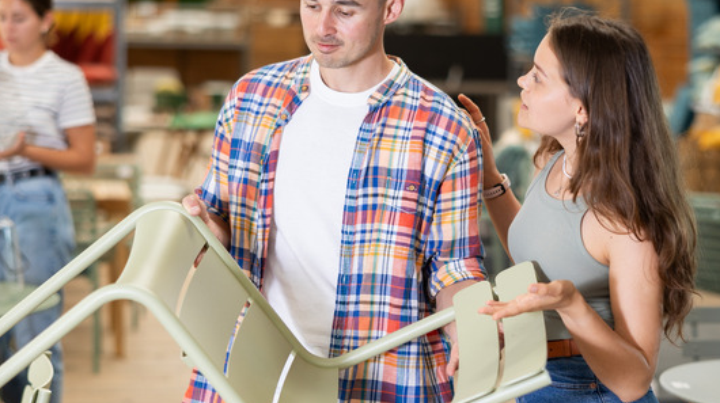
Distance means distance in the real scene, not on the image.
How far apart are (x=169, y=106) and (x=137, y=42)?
7.16ft

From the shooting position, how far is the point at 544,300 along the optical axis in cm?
162

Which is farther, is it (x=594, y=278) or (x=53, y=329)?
(x=594, y=278)

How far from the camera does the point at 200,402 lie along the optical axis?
200 centimetres

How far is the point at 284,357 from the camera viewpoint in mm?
1903

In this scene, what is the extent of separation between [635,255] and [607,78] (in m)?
0.28

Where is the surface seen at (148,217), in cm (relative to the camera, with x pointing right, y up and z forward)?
(-31, -2, 174)

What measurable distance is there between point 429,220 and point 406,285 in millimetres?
115

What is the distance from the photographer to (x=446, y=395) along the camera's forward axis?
202 centimetres

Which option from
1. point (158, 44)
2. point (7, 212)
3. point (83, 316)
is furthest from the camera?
point (158, 44)

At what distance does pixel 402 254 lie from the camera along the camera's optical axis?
1976mm

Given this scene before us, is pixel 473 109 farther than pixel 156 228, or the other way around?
pixel 473 109

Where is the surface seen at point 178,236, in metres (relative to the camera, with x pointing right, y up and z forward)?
(-0.26, -0.05, 1.72)

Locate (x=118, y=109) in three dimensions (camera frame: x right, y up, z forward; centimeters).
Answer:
(-132, 51, 659)

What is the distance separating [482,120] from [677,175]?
44 cm

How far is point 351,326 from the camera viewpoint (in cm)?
198

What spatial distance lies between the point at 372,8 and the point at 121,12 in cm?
489

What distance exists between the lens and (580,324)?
5.67ft

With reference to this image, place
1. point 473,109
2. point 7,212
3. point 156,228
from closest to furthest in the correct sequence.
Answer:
point 156,228
point 473,109
point 7,212

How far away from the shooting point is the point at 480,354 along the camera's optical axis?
1.68 meters

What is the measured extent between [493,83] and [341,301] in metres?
11.9

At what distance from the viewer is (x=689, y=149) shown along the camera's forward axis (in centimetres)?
839

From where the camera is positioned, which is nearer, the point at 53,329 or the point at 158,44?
the point at 53,329
